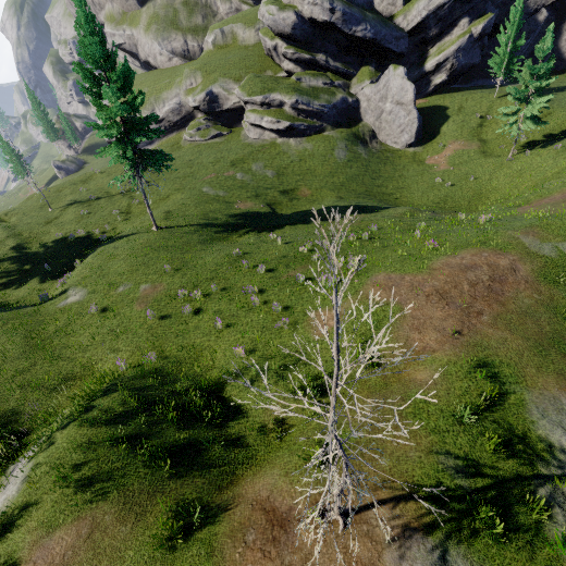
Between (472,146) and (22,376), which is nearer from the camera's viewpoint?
(22,376)

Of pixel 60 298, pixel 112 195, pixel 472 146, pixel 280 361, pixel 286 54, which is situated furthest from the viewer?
pixel 286 54

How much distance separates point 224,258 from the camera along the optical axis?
79.1 ft

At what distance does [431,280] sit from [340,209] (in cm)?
1708

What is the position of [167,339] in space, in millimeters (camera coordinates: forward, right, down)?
(17823, -6069, 2957)

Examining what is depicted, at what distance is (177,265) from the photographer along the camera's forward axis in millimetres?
23789

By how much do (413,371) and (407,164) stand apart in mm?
36465

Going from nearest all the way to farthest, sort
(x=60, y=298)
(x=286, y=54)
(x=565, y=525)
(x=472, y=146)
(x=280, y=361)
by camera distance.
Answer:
(x=565, y=525), (x=280, y=361), (x=60, y=298), (x=472, y=146), (x=286, y=54)

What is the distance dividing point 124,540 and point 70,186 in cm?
4369

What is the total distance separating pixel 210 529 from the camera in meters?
9.15

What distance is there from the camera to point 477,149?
4227 centimetres

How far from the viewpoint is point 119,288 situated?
2205cm

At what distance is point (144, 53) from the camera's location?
209ft

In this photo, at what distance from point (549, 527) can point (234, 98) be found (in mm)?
53839

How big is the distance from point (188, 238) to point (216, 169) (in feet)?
54.7

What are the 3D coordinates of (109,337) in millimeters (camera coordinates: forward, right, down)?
(18333, -9380, 2994)

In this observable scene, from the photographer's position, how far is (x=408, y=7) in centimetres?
4746

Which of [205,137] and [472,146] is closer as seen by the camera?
[472,146]

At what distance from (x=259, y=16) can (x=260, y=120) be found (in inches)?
607

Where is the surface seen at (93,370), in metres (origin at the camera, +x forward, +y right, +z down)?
(17.14, -9.67, 4.48)

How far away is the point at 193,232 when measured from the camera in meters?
28.9

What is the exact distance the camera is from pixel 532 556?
8006 mm

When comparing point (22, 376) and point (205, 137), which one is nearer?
point (22, 376)
